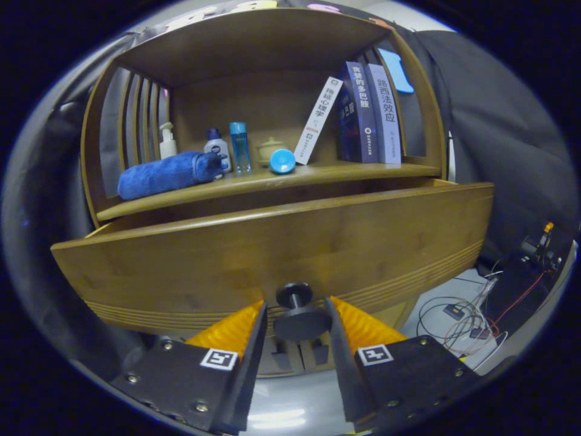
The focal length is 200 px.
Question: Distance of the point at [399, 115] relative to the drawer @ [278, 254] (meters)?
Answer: 0.383 meters.

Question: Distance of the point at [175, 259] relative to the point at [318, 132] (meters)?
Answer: 0.365 meters.

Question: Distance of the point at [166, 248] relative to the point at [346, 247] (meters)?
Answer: 0.133 meters.

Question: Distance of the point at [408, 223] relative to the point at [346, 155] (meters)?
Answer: 0.340 meters.

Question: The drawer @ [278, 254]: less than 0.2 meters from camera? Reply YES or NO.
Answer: YES.

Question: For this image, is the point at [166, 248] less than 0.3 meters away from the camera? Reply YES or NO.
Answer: YES.

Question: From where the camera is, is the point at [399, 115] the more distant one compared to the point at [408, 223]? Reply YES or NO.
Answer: YES.

